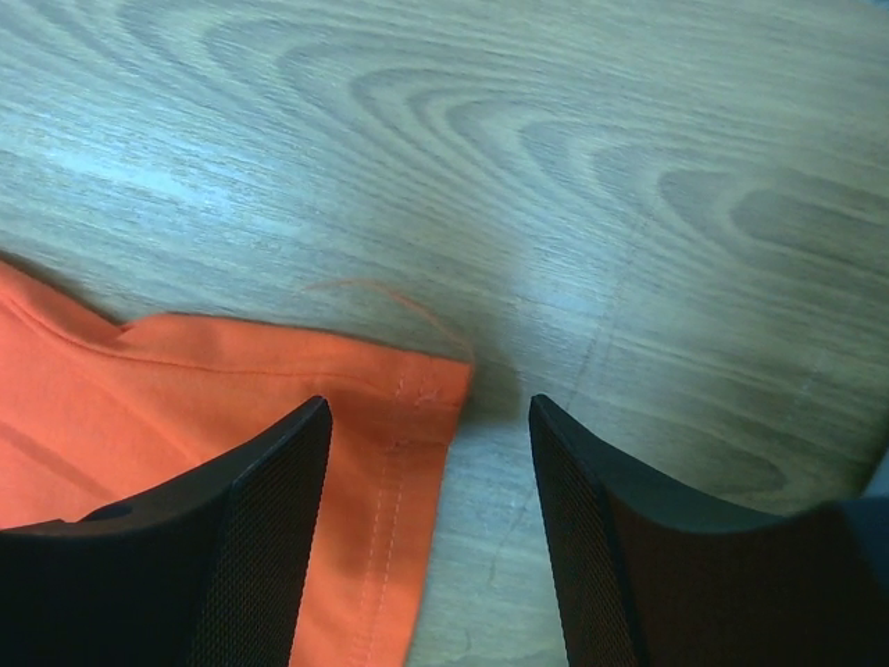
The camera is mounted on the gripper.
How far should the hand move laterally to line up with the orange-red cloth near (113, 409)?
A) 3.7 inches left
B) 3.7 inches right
A)

